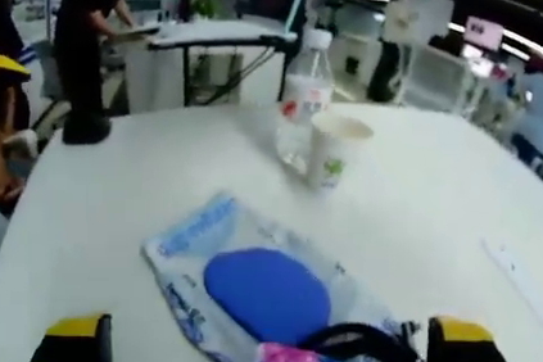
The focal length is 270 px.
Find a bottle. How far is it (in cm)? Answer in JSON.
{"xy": [308, 78], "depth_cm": 29.4}
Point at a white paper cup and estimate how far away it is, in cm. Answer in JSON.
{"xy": [343, 127], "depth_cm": 30.8}
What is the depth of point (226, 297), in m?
0.195
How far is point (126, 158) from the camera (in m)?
0.343
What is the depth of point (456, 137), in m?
0.581
